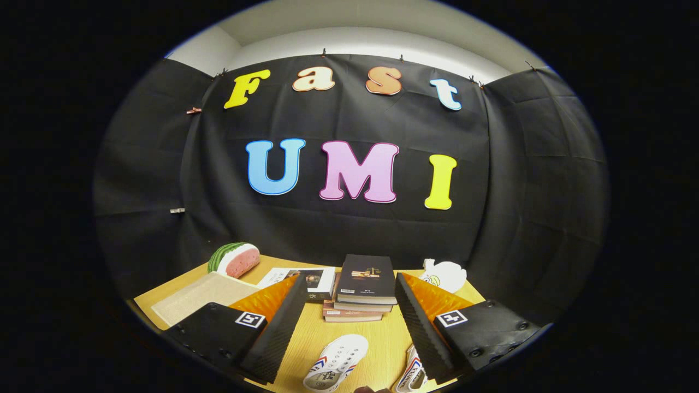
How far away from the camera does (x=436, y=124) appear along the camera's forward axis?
2.691 ft

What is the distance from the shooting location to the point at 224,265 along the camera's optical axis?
0.490m

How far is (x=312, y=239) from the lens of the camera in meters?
0.884

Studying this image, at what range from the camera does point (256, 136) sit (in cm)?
81.5

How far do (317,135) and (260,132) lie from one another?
33.2 cm

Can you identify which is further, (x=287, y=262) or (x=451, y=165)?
(x=451, y=165)

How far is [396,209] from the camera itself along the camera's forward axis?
2.849ft

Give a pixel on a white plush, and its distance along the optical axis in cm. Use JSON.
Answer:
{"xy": [445, 274], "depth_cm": 50.9}

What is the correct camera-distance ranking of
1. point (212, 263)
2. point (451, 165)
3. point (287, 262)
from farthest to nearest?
point (451, 165), point (287, 262), point (212, 263)

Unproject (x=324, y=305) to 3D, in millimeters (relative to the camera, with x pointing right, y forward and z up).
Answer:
(-85, 430, -336)

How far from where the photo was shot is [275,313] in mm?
78

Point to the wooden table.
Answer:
[377,349]

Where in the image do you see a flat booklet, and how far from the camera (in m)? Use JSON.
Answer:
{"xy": [311, 279], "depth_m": 0.528}

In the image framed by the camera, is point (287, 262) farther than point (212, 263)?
Yes

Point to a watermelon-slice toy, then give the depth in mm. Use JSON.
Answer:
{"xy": [235, 260], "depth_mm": 541}

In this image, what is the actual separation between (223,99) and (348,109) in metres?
0.920

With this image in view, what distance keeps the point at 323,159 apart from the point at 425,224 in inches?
25.08

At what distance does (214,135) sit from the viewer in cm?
79.8

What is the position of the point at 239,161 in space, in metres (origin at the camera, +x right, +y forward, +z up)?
(-0.646, 0.833, 0.269)

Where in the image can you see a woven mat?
[196, 301]

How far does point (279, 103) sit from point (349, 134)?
46.6cm

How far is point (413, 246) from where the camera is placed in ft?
2.930
